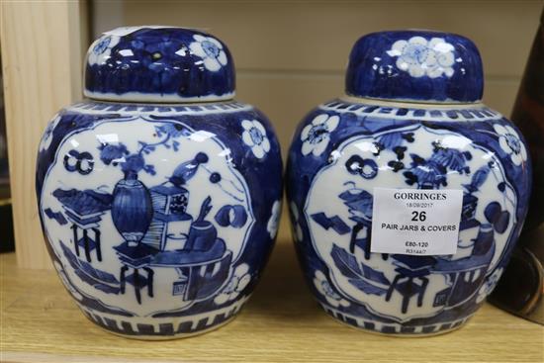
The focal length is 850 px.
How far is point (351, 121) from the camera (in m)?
0.561
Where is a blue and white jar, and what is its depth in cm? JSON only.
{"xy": [160, 187], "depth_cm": 52.4}
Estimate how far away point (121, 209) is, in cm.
52.6
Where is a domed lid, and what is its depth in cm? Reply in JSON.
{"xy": [159, 66], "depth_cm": 54.2}
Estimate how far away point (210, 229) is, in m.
0.539
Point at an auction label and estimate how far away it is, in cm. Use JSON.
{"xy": [415, 221], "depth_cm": 54.2}
